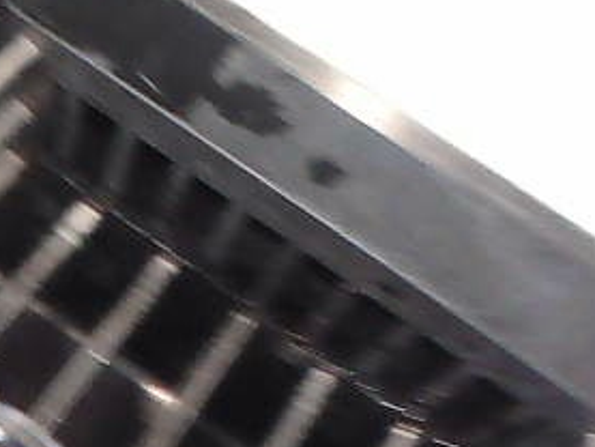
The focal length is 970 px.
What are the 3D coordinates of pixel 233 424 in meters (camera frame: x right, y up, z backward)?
(-0.021, -0.064, -0.311)

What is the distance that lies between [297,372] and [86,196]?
0.297ft

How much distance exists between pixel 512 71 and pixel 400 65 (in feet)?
0.127

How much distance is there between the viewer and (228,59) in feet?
0.912

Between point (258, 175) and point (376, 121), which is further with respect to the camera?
point (376, 121)

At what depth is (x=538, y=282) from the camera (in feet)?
0.901

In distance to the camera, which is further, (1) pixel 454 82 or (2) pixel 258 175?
(1) pixel 454 82

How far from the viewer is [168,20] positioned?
27.8 cm

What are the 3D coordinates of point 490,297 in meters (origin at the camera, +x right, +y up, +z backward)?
(0.051, -0.020, -0.268)

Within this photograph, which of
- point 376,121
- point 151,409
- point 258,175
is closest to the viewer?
point 258,175

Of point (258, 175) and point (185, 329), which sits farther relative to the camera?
point (185, 329)

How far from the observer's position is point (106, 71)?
0.264 metres

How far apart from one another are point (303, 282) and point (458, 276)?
4.8cm

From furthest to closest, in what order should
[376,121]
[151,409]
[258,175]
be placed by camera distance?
[151,409], [376,121], [258,175]

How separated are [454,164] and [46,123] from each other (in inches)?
4.88

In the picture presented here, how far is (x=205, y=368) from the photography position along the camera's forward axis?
312mm

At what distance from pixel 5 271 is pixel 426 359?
0.433 ft

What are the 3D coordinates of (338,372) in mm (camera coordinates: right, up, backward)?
(13, -48, -319)

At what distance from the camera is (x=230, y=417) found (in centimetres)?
31.2

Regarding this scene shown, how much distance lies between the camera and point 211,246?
30.4cm

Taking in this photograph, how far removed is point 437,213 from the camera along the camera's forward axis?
0.902 ft

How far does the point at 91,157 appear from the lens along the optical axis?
11.87 inches

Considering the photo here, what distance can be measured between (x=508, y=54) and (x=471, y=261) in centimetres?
8.5
